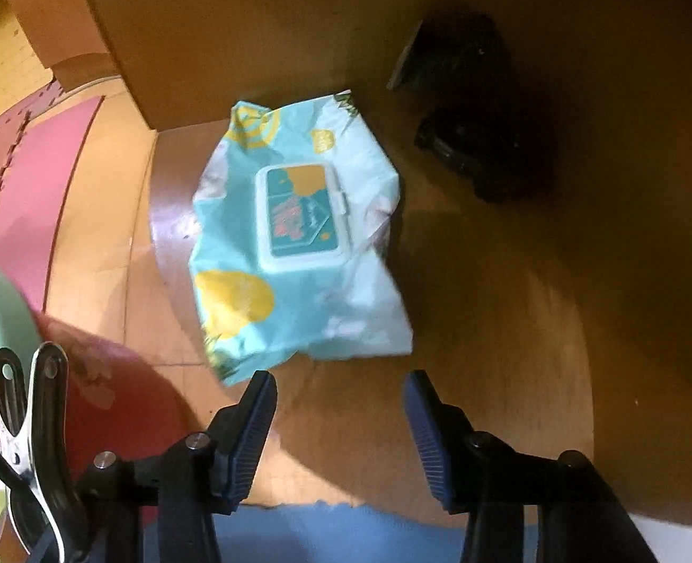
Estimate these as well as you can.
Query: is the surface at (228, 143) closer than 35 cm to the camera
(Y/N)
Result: Y
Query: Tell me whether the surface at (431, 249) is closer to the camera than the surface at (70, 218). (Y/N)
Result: Y
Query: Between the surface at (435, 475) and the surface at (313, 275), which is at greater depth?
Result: The surface at (313, 275)
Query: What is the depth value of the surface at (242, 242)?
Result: ~21.1 cm
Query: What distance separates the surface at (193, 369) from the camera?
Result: ~30.9 cm
